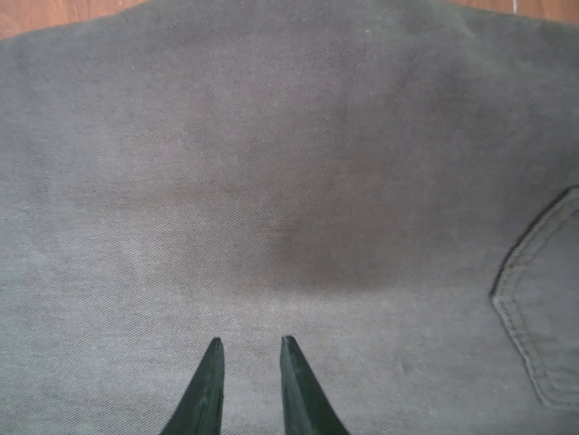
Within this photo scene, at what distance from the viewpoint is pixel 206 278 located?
5.38 inches

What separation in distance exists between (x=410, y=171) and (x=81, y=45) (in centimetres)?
19.9

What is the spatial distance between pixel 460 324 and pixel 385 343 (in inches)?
1.59

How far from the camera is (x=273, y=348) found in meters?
0.14

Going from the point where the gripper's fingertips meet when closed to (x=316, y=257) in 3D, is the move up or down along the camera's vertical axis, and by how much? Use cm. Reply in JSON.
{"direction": "up", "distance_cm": 2.8}

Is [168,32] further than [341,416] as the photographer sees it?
No

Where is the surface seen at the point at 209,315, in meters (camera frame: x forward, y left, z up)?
(0.138, 0.048, -0.053)

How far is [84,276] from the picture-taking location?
0.425 ft

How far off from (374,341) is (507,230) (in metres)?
0.09

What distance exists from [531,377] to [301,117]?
177mm

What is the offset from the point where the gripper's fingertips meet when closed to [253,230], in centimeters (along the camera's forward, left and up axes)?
(4.3, 0.6, 4.2)

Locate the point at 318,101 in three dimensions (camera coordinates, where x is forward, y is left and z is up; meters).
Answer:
(0.137, -0.015, 0.060)

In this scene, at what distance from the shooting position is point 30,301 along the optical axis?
128 millimetres

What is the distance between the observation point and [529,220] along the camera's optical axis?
0.15 meters

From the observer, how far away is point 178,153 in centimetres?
13.1

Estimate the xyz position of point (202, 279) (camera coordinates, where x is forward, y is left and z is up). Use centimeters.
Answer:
(13.7, 5.1, -3.4)

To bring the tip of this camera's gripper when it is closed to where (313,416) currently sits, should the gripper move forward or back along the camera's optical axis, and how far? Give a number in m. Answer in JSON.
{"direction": "back", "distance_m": 0.030}

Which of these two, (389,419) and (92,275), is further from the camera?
(389,419)

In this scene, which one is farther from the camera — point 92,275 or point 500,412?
point 500,412

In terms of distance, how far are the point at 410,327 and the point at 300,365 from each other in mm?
94

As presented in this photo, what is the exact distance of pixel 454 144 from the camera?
14.5 cm

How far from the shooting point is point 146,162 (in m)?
0.13

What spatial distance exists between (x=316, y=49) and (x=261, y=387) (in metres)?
0.18

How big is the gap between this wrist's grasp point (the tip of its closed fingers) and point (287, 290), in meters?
0.05

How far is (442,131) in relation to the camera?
0.14m
